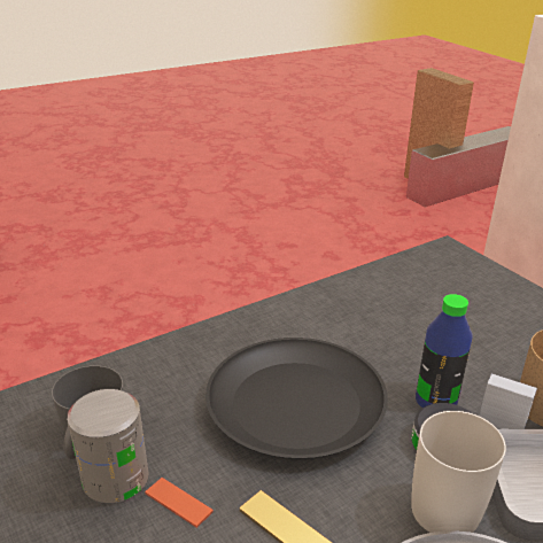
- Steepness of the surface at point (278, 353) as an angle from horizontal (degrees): 29°
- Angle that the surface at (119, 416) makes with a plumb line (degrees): 90°
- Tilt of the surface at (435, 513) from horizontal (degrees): 86°
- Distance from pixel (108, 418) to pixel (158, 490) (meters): 0.115 metres
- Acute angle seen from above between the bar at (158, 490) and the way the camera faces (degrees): 53°
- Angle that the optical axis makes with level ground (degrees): 31°
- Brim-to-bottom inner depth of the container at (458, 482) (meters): 0.107 metres
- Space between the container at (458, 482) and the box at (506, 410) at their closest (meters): 0.104 metres
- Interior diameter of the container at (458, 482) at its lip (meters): 0.085 metres
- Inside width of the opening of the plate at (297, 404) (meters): 0.228 metres
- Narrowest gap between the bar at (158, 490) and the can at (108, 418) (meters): 0.005 metres
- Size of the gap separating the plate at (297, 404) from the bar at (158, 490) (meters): 0.083 metres
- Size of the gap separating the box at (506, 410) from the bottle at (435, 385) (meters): 0.035 metres
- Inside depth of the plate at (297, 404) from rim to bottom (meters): 0.020 metres
